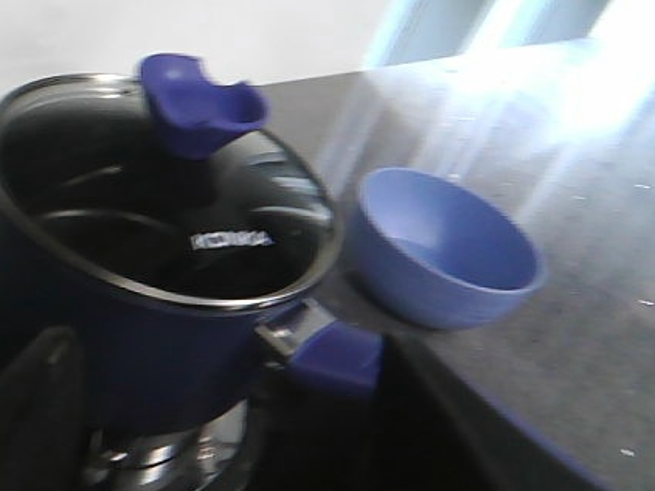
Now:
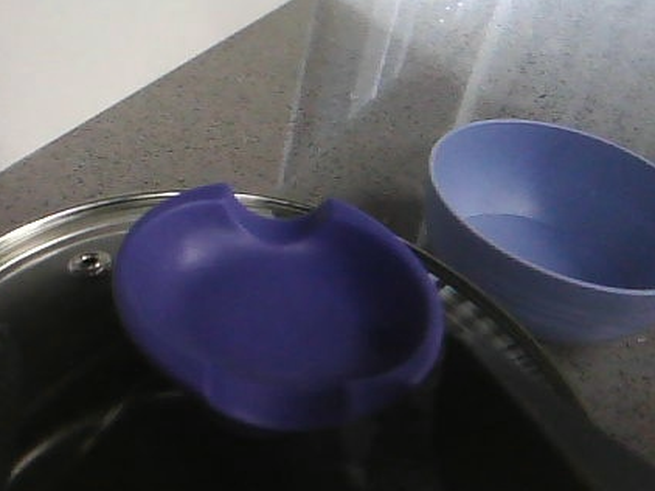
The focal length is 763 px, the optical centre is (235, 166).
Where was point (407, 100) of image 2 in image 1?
[390, 163]
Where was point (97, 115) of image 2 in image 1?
hidden
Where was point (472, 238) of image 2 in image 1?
[377, 233]
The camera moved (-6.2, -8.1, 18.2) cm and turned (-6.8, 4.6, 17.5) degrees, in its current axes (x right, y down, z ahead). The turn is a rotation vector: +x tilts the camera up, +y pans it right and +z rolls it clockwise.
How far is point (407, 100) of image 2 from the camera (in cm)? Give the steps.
Same point in image 1: (390, 163)
Lens distortion: small
Without the rotation = (390, 163) rotated by (6.8, -4.6, -17.5) degrees = (308, 37)
Shift in x = 308 - 407 = -99 px
Pixels from centre = 308 - 235 = 73 px
Depth = (focal length * move right - pixels from centre * move ahead) / shift = (763 * (-6.2) - 73 * 18.2) / (-99) = (-4730.6 - 1328.6) / (-99) = -6059.2 / (-99) = 61.2 cm
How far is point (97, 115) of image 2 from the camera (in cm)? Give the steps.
Same point in image 1: hidden, so can't triangulate
Estimated depth: about 53.6 cm
